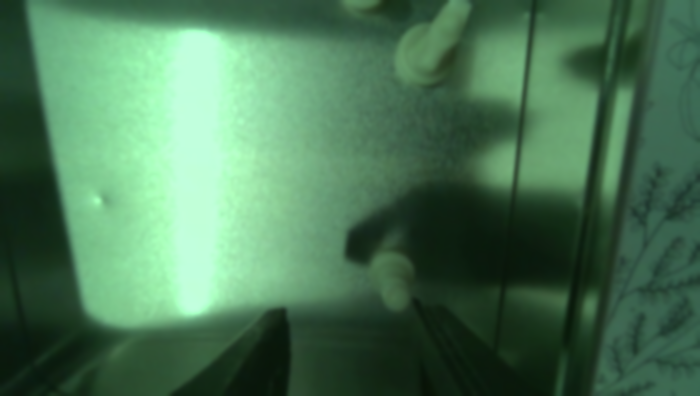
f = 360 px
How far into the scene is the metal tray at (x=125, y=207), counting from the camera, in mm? 126 millimeters
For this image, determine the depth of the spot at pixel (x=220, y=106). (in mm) 118 millimeters
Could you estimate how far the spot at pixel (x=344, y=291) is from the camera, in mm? 130 millimeters
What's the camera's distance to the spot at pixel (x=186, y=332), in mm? 136 millimeters
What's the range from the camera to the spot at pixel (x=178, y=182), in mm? 124 millimeters
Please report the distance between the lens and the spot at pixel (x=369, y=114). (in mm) 117 millimeters
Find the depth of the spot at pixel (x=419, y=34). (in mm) 102 millimeters
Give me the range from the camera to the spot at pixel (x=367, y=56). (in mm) 113 millimeters
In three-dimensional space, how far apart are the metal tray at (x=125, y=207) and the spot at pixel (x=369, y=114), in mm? 93 millimeters
